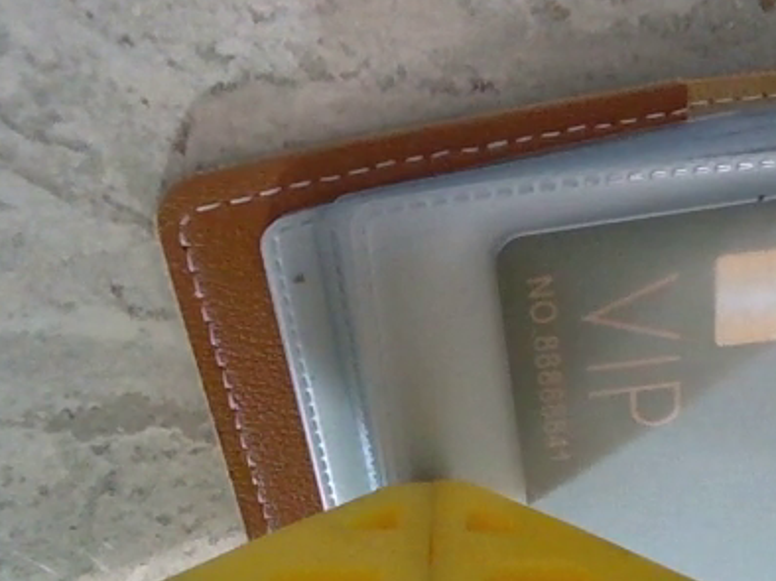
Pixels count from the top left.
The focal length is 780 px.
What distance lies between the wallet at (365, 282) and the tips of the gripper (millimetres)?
34
